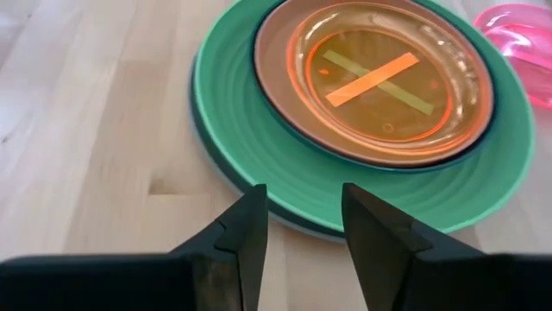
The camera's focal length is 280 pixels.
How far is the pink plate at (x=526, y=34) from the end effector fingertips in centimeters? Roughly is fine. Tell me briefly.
The pink plate at (x=526, y=34) sits 38 centimetres from the gripper's fingertips.
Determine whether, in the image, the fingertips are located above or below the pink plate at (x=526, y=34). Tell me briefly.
In the image, the fingertips are below the pink plate at (x=526, y=34).
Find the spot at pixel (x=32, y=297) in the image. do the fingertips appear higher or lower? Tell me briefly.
The fingertips are higher in the image.
